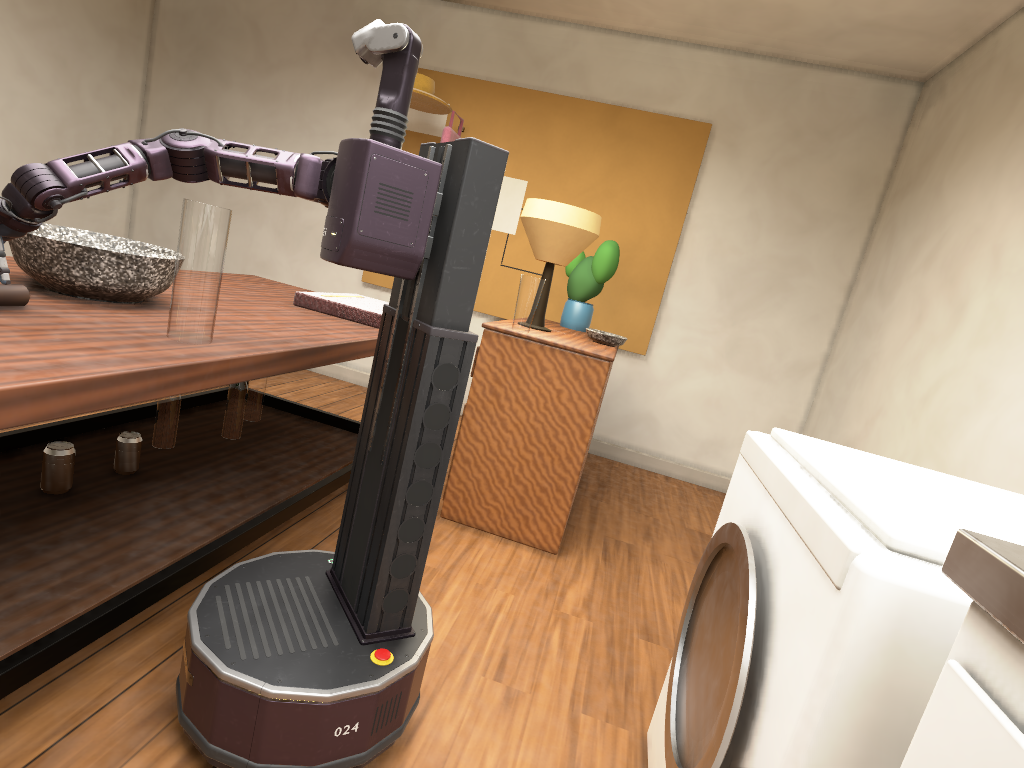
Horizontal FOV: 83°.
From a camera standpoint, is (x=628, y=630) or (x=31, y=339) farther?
(x=628, y=630)

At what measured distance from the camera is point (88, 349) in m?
0.97

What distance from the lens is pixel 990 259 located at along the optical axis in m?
2.23

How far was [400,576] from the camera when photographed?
121.9cm

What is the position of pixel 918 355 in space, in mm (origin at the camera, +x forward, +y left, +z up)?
(2569, -1812, 127)

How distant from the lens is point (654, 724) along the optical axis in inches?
56.15

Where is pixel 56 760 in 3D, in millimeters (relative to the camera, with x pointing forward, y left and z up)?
(1069, 845, -699)

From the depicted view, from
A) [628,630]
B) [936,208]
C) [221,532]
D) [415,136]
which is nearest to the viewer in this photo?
[221,532]

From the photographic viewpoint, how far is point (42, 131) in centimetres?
377.8

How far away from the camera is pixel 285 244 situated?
4335 mm

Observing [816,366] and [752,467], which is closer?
[752,467]

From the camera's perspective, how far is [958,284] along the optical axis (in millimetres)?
2408

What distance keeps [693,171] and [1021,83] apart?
159.5 centimetres

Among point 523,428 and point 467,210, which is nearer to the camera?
point 467,210

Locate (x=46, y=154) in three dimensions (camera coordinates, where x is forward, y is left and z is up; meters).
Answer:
(3.841, 3.102, 1.530)

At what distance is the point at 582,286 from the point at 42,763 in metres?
2.68

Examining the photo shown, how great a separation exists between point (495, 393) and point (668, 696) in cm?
133.4

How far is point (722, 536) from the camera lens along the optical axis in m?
1.14

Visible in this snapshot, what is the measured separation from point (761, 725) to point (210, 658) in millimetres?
950

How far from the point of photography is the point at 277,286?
2.49 metres

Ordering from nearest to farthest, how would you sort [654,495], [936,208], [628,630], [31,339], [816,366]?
[31,339] < [628,630] < [936,208] < [654,495] < [816,366]

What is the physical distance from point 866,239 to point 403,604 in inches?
141.53

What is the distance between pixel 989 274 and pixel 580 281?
5.624 ft
